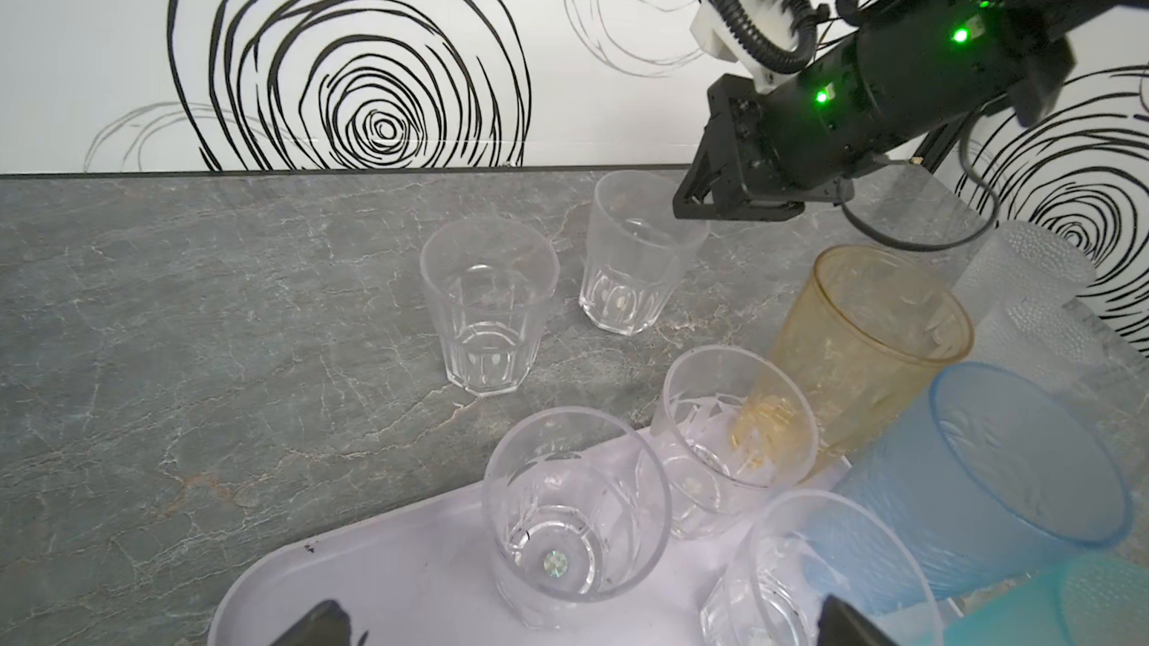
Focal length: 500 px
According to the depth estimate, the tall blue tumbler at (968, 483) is 0.199 meters from the camera.
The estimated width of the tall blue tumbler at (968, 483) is 0.095 meters.
